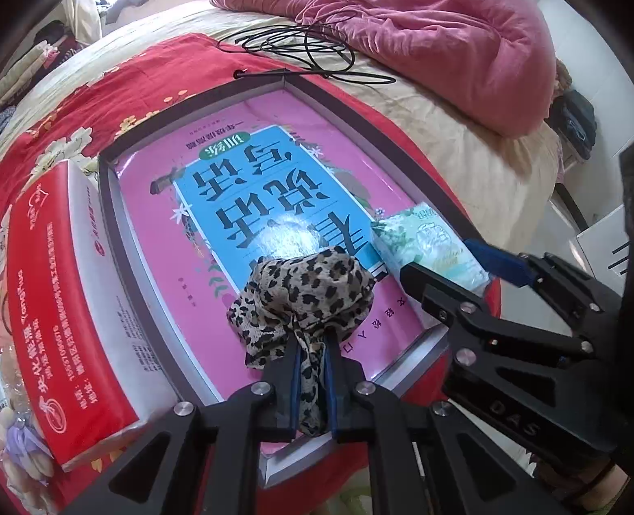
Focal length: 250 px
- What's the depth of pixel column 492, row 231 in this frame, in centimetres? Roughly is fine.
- 23 centimetres.
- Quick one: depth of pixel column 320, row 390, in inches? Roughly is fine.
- 4 inches.
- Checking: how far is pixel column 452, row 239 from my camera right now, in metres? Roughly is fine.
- 0.15 metres.
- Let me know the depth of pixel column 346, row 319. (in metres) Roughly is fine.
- 0.12 metres.
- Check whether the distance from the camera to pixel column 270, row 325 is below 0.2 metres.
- Yes.
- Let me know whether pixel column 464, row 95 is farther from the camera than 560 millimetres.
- No.
